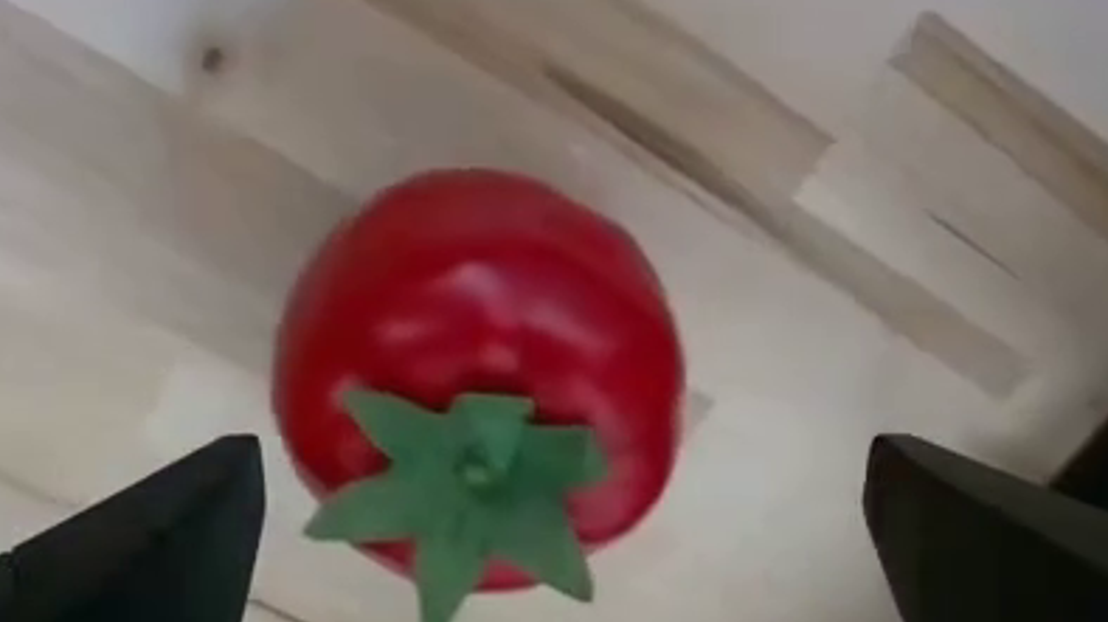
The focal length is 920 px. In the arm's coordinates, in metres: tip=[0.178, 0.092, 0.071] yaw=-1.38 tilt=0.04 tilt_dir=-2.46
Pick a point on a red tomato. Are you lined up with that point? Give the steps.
Red tomato: pixel (479, 291)
Spot straight below the gripper: (575, 398)
Offset right in the picture ~ -0.014 m
Offset up in the picture ~ 0.014 m
Picture right, in the arm's axes = (cos(yaw), sin(yaw)) = (cos(-1.38), sin(-1.38)) = (0.190, -0.982)
Picture up, in the arm's axes = (-sin(yaw), cos(yaw)) = (0.982, 0.190)
Move = offset right * picture right + offset up * picture up = -0.014 * (0.190, -0.982) + 0.014 * (0.982, 0.190) = (0.011, 0.016) m
Target = tip + move = (0.178, 0.092) + (0.011, 0.016) = (0.189, 0.108) m
Length of the move = sqrt(0.011**2 + 0.016**2) = 0.019 m
Lined up (within 0.02 m)? 0.019 < 0.02, so yes
